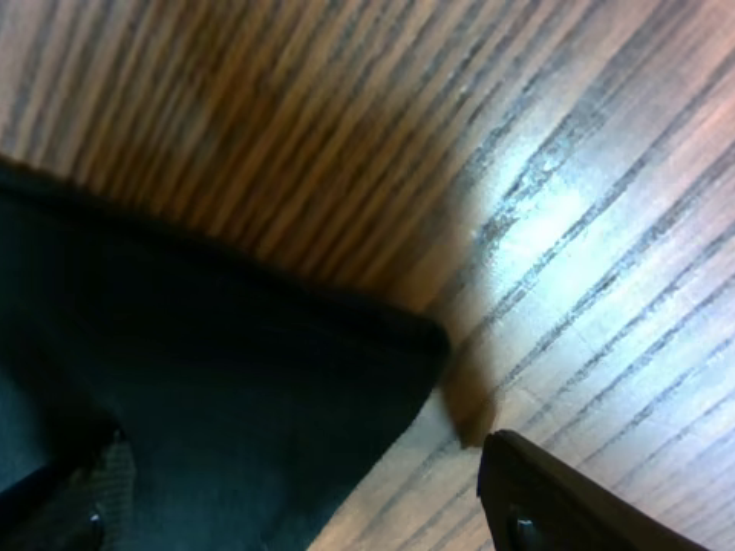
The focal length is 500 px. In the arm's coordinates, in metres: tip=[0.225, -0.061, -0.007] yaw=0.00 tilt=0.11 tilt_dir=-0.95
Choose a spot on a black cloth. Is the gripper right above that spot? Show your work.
Black cloth: at (28, 312)
Going straight down, the gripper lands at: (303, 445)
Offset right in the image ≈ -0.044 m
Offset up in the image ≈ 0.033 m
Image right, in the arm's axes = (cos(yaw), sin(yaw)) = (cos(0.00), sin(0.00)) = (1.000, 0.000)
Image up, in the arm's axes = (-sin(yaw), cos(yaw)) = (0.000, 1.000)
Move = offset right × image right + offset up × image up = -0.044 × (1.000, 0.000) + 0.033 × (0.000, 1.000) = (-0.044, 0.033) m
Target = tip + move = (0.225, -0.061) + (-0.044, 0.033) = (0.181, -0.028) m
Distance to move = √((-0.044)² + 0.033²) = 0.055 m
Lined up (within 0.02 m)? 0.055 ≥ 0.02, so no
